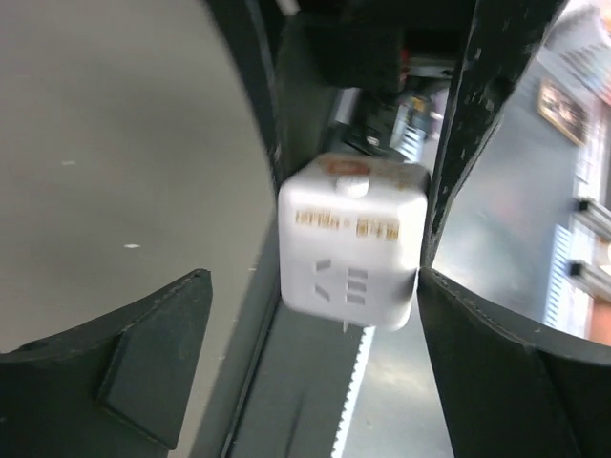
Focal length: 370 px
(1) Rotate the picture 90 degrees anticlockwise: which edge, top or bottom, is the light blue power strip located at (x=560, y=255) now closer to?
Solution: Top.
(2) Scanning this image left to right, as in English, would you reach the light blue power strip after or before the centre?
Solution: After.
